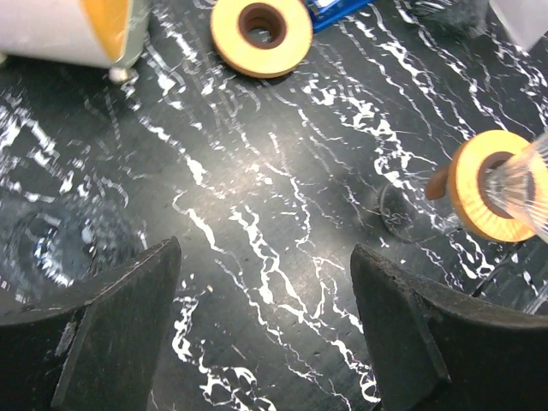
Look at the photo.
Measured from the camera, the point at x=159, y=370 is 0.349 metres away.
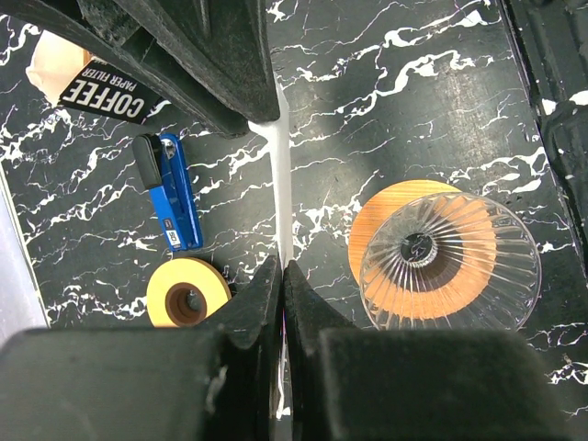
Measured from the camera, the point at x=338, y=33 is 0.399 metres away.
